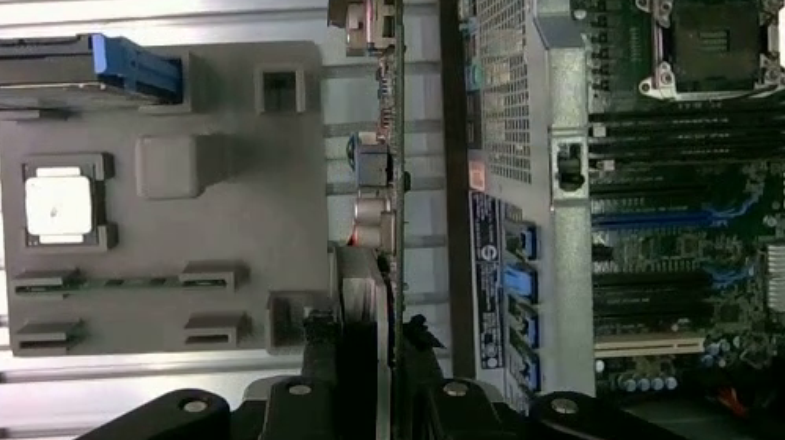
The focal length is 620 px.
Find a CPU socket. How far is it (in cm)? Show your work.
Position in the image: (711, 29)
Endpoints: (653, 44), (777, 39)
Size in pixels = sqrt((777 - 653)**2 + (44 - 39)**2) = 124 px
Actual size ~ 8.2 cm
Depth = focal length * actual size / size in pixels = 620 * 8.2 / 124 = 41.0 cm
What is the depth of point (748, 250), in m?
0.411
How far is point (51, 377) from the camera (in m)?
0.432
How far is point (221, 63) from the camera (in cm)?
41.9
